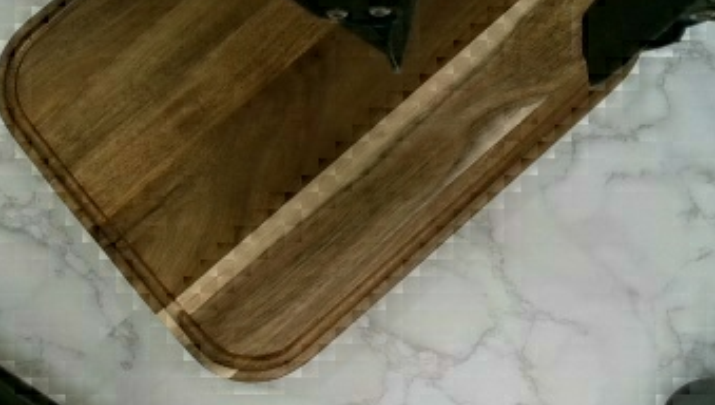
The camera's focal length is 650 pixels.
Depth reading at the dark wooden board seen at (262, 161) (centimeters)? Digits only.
44.6

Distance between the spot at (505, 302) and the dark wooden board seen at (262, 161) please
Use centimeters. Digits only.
19.1

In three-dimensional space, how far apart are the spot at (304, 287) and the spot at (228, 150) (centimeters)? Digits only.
10.8

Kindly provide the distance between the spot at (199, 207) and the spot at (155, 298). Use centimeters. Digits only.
6.6

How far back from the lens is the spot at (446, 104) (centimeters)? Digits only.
44.5

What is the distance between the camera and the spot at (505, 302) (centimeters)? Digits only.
44.0

